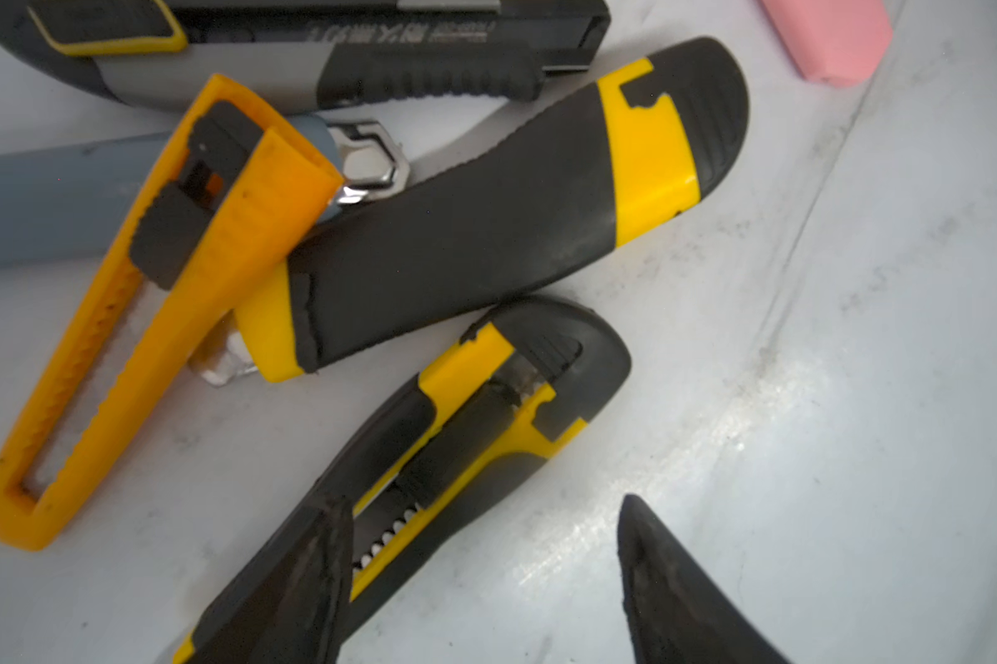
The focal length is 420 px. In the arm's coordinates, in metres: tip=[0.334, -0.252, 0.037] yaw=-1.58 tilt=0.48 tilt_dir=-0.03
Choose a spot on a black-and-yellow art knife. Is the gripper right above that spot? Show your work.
Black-and-yellow art knife: at (478, 430)
Going straight down, the gripper lands at: (487, 492)
Error right in the image: about -0.002 m
Error up in the image: about 0.016 m
Image right, in the arm's axes = (cos(yaw), sin(yaw)) = (cos(-1.58), sin(-1.58)) = (-0.009, -1.000)
Image up, in the arm's axes = (-sin(yaw), cos(yaw)) = (1.000, -0.009)
Move = error right * image right + error up * image up = -0.002 * (-0.009, -1.000) + 0.016 * (1.000, -0.009) = (0.016, 0.002) m
Target = tip + move = (0.334, -0.252) + (0.016, 0.002) = (0.350, -0.250) m
Distance to move = sqrt(0.016^2 + 0.002^2) = 0.016 m
Lined up (within 0.02 m)? 0.016 < 0.02, so yes
